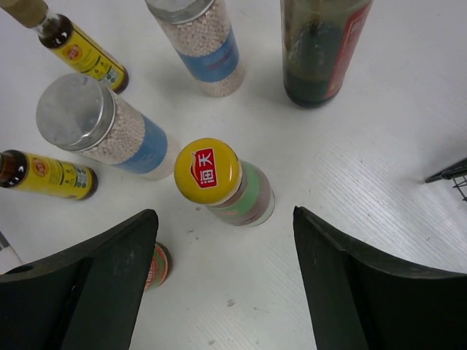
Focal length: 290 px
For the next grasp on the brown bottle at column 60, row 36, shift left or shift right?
left
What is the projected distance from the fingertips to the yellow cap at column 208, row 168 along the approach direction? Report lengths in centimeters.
1.1 cm
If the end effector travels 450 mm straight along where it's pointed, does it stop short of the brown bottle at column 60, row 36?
no
